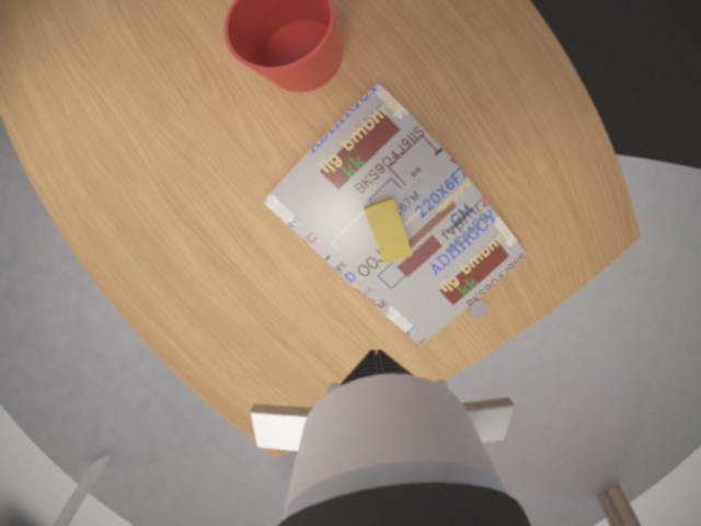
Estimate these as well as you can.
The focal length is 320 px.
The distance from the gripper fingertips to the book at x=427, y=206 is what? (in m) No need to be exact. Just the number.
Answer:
0.20
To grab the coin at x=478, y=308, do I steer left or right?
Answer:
right
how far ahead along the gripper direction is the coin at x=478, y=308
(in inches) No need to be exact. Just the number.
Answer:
8
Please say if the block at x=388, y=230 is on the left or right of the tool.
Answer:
right
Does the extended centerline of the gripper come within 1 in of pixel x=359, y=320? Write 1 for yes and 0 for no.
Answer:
0
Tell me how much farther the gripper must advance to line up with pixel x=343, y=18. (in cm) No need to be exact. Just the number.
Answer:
16
